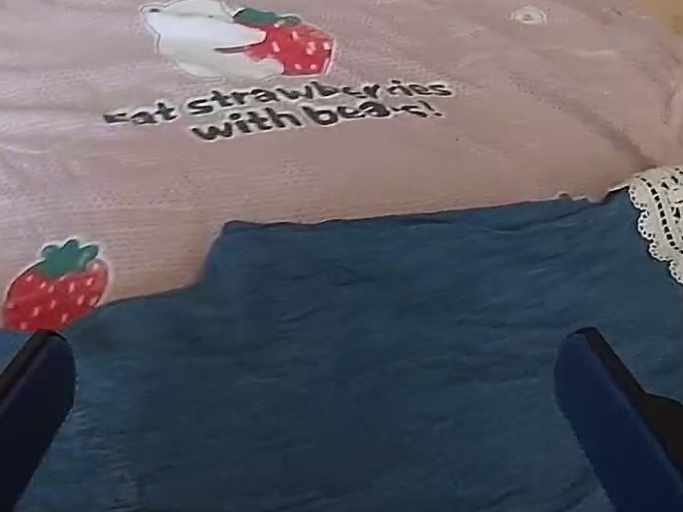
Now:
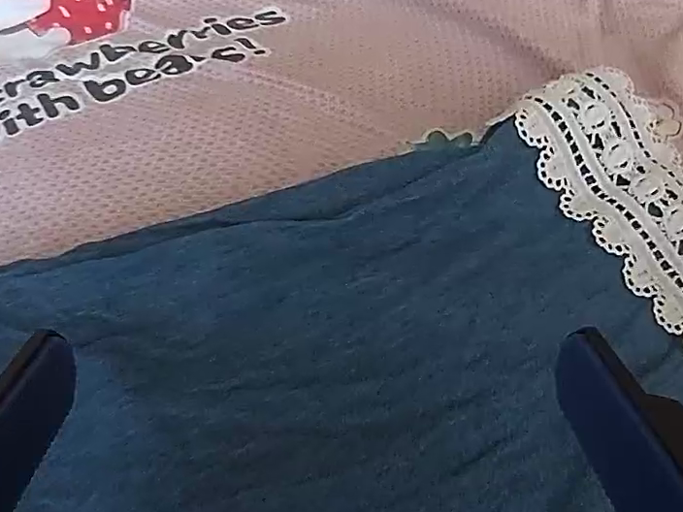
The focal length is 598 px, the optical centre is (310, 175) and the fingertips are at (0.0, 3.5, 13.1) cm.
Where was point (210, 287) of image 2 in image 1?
[435, 259]
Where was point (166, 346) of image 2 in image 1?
[407, 291]
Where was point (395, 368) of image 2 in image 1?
[555, 324]
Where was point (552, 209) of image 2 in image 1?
[644, 250]
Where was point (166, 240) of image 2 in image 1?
[403, 226]
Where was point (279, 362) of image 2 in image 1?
[485, 311]
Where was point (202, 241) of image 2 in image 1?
[428, 230]
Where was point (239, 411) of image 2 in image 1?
[459, 336]
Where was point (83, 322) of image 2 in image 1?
[338, 270]
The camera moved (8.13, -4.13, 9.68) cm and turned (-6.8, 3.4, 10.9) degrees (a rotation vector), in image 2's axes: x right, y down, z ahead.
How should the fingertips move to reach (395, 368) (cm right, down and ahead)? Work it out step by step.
Same point in image 1: (555, 324)
Lens distortion: large, but it has little effect on this depth
Corrected for the turn = (555, 324) rotated by (6.8, -3.4, -10.9) degrees = (527, 205)
Disparity in y = 205 - 368 = -163 px
Pixels from centre = 205 - 175 = 30 px
Depth = (focal length * move down - pixels from centre * move ahead) / disparity = (598 * (-4.13) - 30 * 9.68) / (-163) = (-2469.74 - 290.4) / (-163) = -2760.14 / (-163) = 16.9 cm
Right of the camera ~ 2.5 cm
Down from the camera ~ 5.7 cm
From the fingertips = (right, down, depth) - fingertips = (2.5, 5.7, 16.9) - (0.0, 3.5, 13.1) = (2.5, 2.2, 3.8) cm
Between the fingers? no
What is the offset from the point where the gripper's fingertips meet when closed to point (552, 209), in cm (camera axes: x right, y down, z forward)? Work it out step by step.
Same point in image 1: (644, 250)
Lens distortion: large, but it has little effect on this depth
Corrected for the turn = (644, 250) rotated by (6.8, -3.4, -10.9) degrees = (600, 119)
Disparity in y = 119 - 209 = -90 px
Pixels from centre = 119 - 175 = -56 px
Depth = (focal length * move down - pixels from centre * move ahead) / disparity = (598 * (-4.13) - (-56) * 9.68) / (-90) = (-2469.74 - (-542.08)) / (-90) = -1927.66 / (-90) = 21.4 cm
Right of the camera ~ 9.2 cm
Down from the camera ~ 1.3 cm
From the fingertips = (right, down, depth) - fingertips = (9.2, 1.3, 21.4) - (0.0, 3.5, 13.1) = (9.2, -2.2, 8.3) cm
Between the fingers? no
